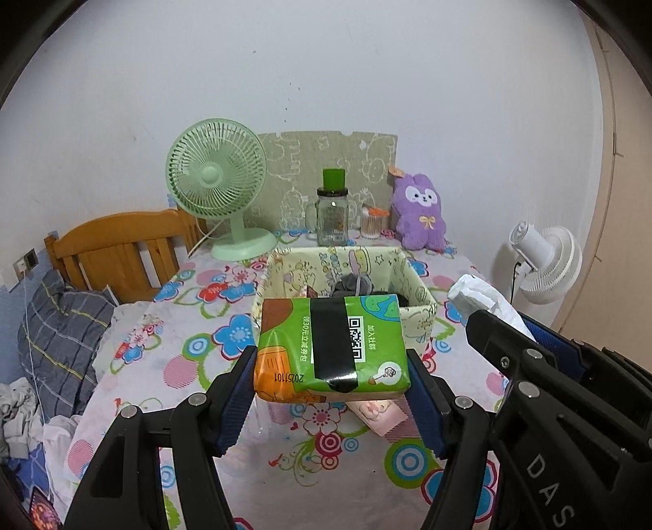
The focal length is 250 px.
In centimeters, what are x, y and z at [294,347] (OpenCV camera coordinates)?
(-1.6, 2.8, 11.0)

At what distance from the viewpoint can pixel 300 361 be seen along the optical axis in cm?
10.6

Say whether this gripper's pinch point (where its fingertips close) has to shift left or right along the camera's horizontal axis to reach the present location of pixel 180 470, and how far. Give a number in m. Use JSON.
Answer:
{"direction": "left", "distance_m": 0.038}

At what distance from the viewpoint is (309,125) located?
567 mm

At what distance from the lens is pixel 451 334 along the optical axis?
350 millimetres

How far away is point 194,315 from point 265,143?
0.48 meters

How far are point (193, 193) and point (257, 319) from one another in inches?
14.00

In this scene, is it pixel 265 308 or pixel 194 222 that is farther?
pixel 194 222

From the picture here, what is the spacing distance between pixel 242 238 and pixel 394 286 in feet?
1.33

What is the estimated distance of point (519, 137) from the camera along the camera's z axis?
1.832 ft

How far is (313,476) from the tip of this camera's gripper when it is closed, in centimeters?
15.9

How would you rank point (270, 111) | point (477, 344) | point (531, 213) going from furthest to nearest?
1. point (531, 213)
2. point (270, 111)
3. point (477, 344)

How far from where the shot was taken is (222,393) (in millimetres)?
79

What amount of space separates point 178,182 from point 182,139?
0.304ft

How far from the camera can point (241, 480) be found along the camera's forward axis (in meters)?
0.18

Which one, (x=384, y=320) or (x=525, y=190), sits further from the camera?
(x=525, y=190)

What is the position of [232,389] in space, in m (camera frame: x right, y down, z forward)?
(-0.035, 0.038, 0.082)

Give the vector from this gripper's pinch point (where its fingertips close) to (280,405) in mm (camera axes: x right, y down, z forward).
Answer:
(-54, 102, 128)

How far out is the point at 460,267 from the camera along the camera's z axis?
53.2 cm

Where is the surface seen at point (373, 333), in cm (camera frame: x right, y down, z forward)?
(2.0, 2.2, 11.2)

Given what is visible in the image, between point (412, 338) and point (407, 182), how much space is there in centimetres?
49.6

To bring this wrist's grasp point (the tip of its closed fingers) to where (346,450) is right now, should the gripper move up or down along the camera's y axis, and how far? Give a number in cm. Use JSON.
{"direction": "down", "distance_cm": 13.1}

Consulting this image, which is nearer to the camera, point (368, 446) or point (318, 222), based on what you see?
point (368, 446)

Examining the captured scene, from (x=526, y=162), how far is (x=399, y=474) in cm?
98.6

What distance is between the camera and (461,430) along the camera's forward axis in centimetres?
5.9

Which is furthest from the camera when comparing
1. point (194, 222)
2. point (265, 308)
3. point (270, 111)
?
point (194, 222)

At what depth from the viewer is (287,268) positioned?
0.38 m
